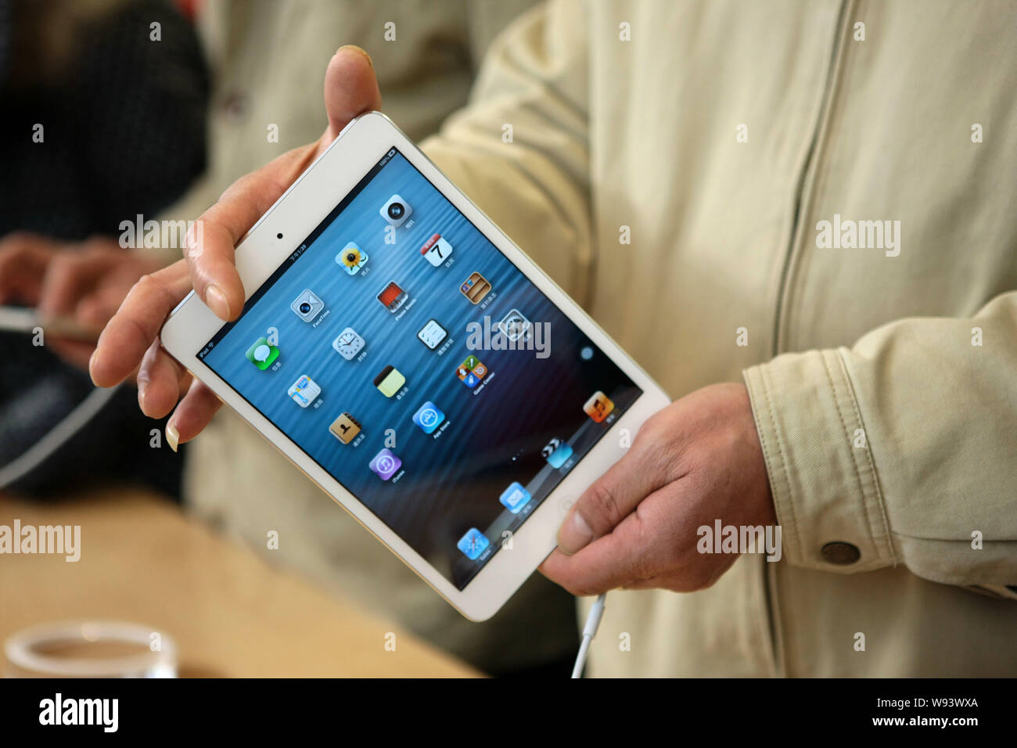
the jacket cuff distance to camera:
0.54 meters
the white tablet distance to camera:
0.55 meters
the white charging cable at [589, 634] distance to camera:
0.57 meters
